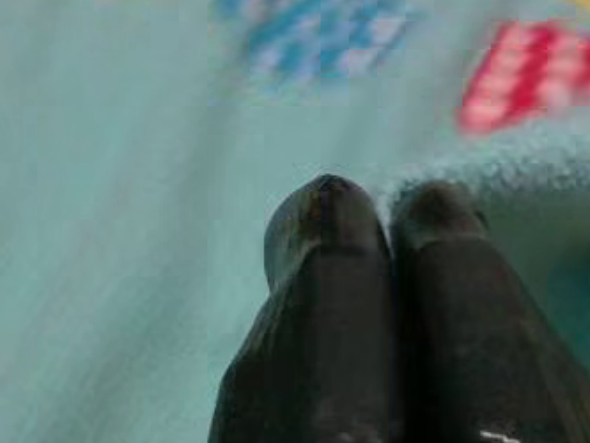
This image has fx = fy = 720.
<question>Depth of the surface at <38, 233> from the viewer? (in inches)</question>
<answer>about 8.9in</answer>
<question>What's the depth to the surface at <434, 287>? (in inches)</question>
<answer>about 2.7in</answer>
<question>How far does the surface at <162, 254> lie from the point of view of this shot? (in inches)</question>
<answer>about 8.7in</answer>
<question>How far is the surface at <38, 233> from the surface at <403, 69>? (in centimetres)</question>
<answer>about 19.2cm</answer>
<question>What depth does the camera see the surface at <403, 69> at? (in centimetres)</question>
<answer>about 34.1cm</answer>
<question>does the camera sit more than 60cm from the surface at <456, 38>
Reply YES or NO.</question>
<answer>NO</answer>
